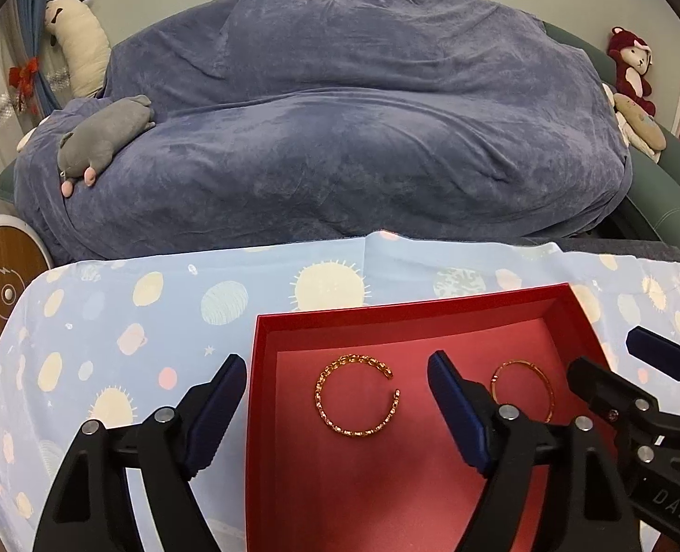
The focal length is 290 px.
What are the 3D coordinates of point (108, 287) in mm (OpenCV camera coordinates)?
(-279, 14, 264)

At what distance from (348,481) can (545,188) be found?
85.4 cm

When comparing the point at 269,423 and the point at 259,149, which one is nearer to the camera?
the point at 269,423

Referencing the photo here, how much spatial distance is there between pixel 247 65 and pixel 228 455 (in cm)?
110.8

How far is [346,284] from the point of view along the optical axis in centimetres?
25.2

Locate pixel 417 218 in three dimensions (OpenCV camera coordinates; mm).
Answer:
(202, -150, 722)

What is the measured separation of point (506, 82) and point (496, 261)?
0.947m

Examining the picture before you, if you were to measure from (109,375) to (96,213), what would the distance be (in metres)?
0.711

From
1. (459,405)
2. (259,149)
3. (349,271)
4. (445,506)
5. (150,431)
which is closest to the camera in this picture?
(150,431)

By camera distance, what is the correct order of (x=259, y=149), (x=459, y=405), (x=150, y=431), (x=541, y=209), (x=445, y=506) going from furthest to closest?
1. (x=541, y=209)
2. (x=259, y=149)
3. (x=445, y=506)
4. (x=459, y=405)
5. (x=150, y=431)

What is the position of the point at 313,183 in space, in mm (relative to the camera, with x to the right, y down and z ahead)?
(-61, -214, 636)

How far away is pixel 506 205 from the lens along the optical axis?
0.680 metres

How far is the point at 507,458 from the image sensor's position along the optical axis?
0.174 feet

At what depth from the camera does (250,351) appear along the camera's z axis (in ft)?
0.697

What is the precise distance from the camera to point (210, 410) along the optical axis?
0.079m

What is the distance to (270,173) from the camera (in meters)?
0.617

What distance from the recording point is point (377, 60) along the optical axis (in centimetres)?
76.8

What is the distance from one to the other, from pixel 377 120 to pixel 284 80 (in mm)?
441

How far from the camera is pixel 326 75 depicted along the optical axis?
794 mm

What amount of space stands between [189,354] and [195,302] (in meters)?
0.055

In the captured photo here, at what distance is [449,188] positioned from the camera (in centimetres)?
65.7

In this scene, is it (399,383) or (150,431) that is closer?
(150,431)

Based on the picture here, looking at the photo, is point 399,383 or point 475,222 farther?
point 475,222
